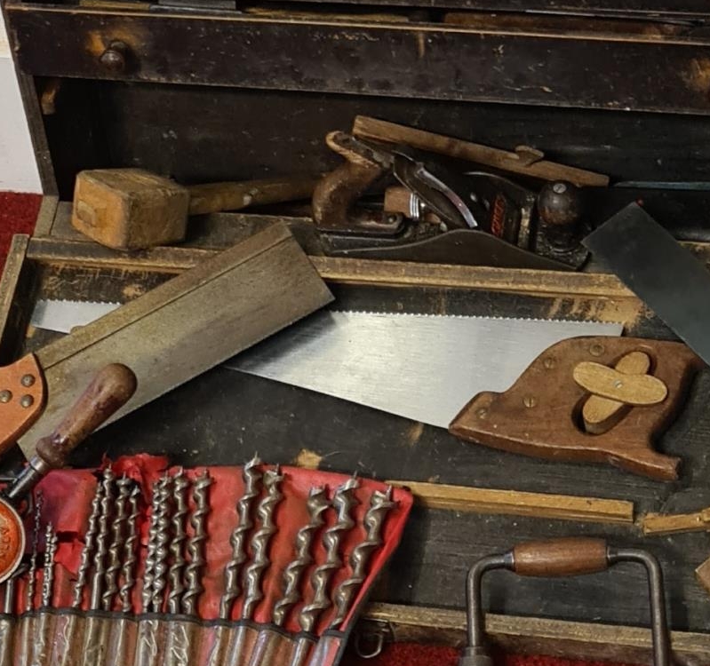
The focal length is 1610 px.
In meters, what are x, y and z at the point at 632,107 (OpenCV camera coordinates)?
(0.38, -0.31, 2.20)

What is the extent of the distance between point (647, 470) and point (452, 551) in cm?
29

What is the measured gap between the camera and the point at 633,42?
2126mm

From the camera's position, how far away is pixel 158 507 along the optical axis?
2.21 metres

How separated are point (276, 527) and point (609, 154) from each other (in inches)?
30.0

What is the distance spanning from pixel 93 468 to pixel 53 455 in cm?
16

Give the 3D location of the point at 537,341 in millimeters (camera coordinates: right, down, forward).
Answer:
(260, 12, 2294)

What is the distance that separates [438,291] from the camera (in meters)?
2.36

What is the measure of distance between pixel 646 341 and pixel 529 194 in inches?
11.9

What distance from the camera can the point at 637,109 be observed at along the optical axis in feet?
7.21

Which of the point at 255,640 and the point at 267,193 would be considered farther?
the point at 267,193

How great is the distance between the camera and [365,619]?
2172 millimetres

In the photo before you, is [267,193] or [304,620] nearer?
[304,620]

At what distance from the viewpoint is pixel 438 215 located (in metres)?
2.36

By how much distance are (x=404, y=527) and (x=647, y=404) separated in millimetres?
371

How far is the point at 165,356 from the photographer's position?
232 centimetres

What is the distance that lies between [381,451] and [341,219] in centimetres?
37

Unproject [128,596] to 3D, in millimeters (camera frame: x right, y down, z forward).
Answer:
(-304, 352, 2187)

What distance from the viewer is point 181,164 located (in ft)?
8.54

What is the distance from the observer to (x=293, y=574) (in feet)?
7.02
